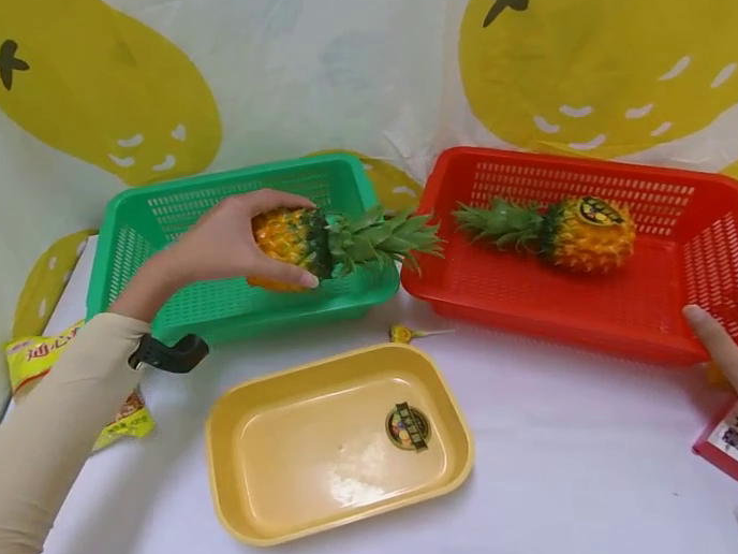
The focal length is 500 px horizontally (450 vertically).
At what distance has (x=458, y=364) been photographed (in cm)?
58.8

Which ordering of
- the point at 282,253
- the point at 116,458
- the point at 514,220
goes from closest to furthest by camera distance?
the point at 282,253 < the point at 116,458 < the point at 514,220

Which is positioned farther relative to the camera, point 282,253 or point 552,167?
point 552,167

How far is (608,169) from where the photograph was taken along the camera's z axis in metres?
0.654

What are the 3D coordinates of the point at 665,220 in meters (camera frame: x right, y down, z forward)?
(0.368, -0.079, 0.660)

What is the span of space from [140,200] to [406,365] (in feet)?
1.406

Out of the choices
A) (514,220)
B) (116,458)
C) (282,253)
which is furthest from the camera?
(514,220)

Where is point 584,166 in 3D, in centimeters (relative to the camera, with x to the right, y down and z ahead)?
(27.2, -15.6, 65.5)

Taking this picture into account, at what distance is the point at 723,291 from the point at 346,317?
40.5cm

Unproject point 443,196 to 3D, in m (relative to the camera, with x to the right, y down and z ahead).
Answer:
(0.102, -0.124, 0.698)

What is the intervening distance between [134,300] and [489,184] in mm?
482

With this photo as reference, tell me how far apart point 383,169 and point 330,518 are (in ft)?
1.533

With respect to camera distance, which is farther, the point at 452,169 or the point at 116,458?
the point at 452,169

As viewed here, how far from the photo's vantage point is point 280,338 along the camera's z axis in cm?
61.8

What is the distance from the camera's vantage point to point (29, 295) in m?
0.645

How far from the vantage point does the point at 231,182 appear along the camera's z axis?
67.4 cm

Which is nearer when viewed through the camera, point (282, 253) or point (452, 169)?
point (282, 253)

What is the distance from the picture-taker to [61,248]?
700mm

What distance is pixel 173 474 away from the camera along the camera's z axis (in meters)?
0.544

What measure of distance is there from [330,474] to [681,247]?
511 mm

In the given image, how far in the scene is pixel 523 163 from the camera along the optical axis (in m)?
0.666

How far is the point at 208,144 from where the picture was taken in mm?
622

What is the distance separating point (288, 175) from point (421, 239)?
27.4 cm
